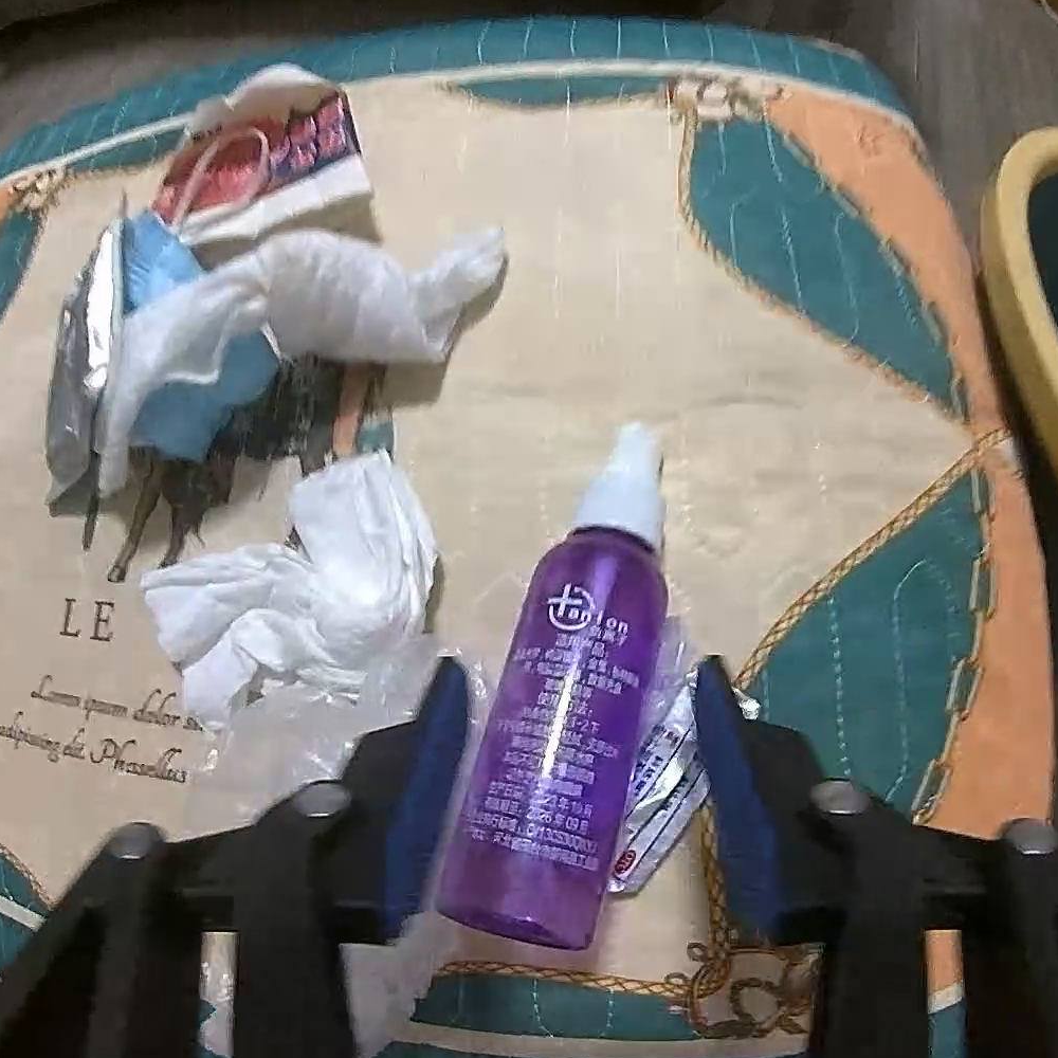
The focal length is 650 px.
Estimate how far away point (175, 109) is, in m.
0.215
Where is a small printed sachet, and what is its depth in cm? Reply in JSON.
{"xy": [659, 781], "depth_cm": 14.1}
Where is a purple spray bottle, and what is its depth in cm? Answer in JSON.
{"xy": [553, 728], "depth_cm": 11.8}
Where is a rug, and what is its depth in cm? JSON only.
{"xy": [802, 336], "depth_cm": 18.2}
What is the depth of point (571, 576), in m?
0.135
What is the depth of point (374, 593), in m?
0.154
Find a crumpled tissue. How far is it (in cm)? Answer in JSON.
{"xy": [315, 590], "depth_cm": 15.5}
